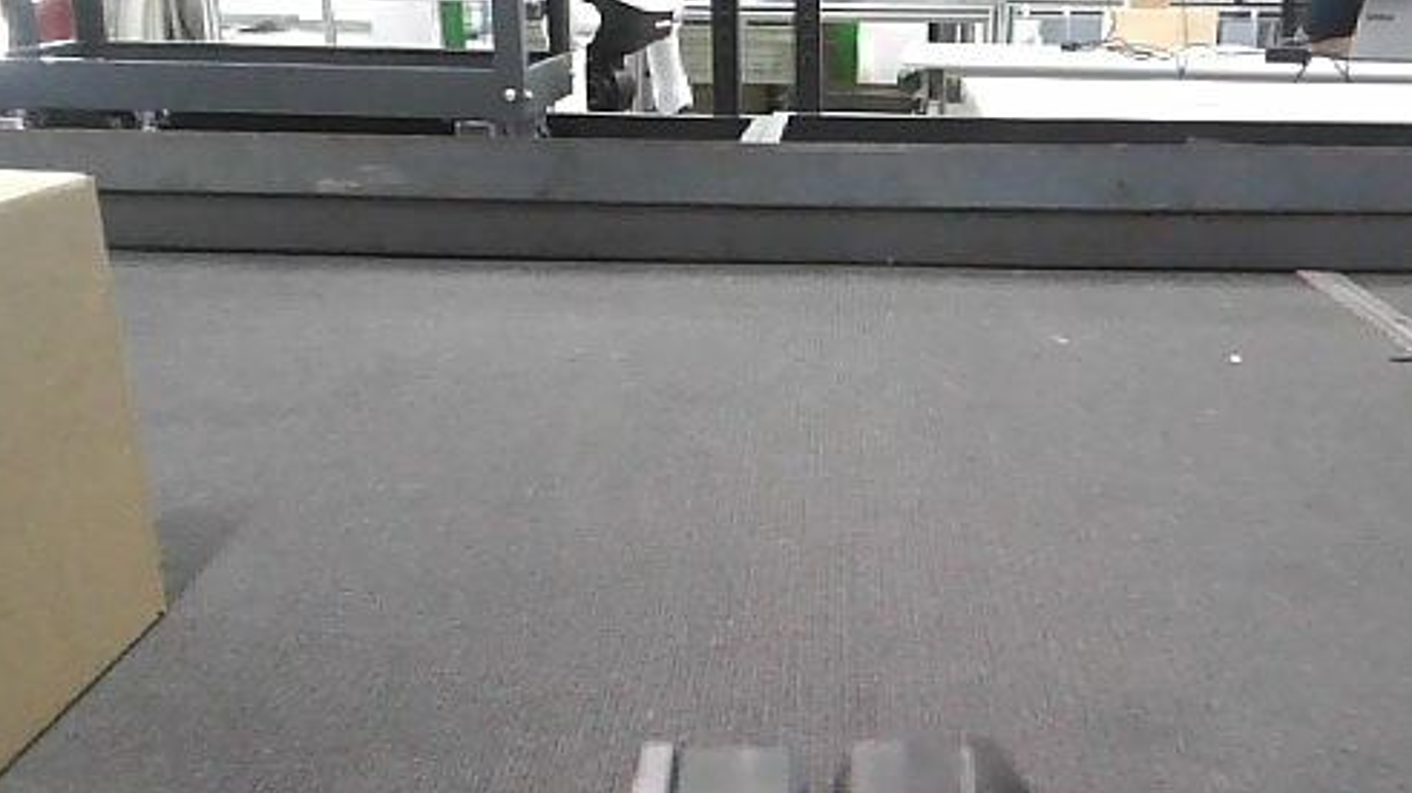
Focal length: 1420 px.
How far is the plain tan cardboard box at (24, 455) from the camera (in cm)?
42.5
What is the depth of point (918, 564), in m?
0.532
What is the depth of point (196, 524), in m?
0.559
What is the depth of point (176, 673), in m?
0.451
